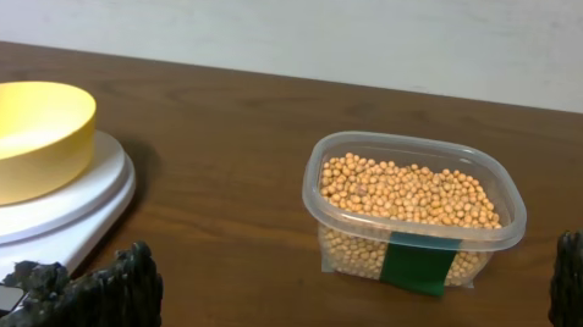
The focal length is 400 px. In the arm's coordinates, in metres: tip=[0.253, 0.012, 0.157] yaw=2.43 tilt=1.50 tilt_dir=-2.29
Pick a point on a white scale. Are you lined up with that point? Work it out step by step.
White scale: pixel (44, 217)
Where the gripper would land if it went straight down: below the picture
Offset right in the picture ~ -0.198 m
Offset up in the picture ~ 0.145 m
Picture right, in the arm's axes = (cos(yaw), sin(yaw)) = (cos(2.43), sin(2.43)) = (-0.757, 0.653)
Picture up, in the arm's axes = (-sin(yaw), cos(yaw)) = (-0.653, -0.757)
Move = offset right * picture right + offset up * picture up = -0.198 * (-0.757, 0.653) + 0.145 * (-0.653, -0.757) = (0.055, -0.239) m
Goal = tip + move = (0.253, 0.012) + (0.055, -0.239) = (0.308, -0.227) m
Distance to move = sqrt(0.055**2 + (-0.239)**2) = 0.245 m
Lined up (within 0.02 m)? 0.245 >= 0.02, so no
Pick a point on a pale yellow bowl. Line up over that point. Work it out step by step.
Pale yellow bowl: pixel (15, 134)
Where the gripper would land if it went straight down: below the picture
Offset right in the picture ~ -0.263 m
Offset up in the picture ~ 0.216 m
Picture right, in the arm's axes = (cos(yaw), sin(yaw)) = (cos(2.43), sin(2.43)) = (-0.757, 0.653)
Picture up, in the arm's axes = (-sin(yaw), cos(yaw)) = (-0.653, -0.757)
Move = offset right * picture right + offset up * picture up = -0.263 * (-0.757, 0.653) + 0.216 * (-0.653, -0.757) = (0.058, -0.335) m
Goal = tip + move = (0.253, 0.012) + (0.058, -0.335) = (0.311, -0.323) m
Distance to move = sqrt(0.058**2 + (-0.335)**2) = 0.340 m
Lined up already (within 0.02 m)? 0.340 >= 0.02, so no
